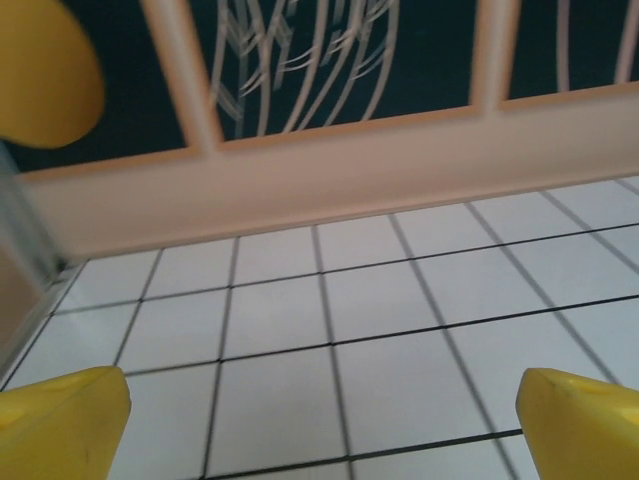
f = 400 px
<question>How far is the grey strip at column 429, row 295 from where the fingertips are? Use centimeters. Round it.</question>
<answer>31 centimeters</answer>
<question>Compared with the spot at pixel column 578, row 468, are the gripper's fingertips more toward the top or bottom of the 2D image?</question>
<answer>top</answer>
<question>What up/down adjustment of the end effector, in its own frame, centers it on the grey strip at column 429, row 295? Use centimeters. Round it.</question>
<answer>down: 14 centimeters</answer>
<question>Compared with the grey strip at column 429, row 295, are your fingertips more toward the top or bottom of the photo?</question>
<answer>bottom</answer>
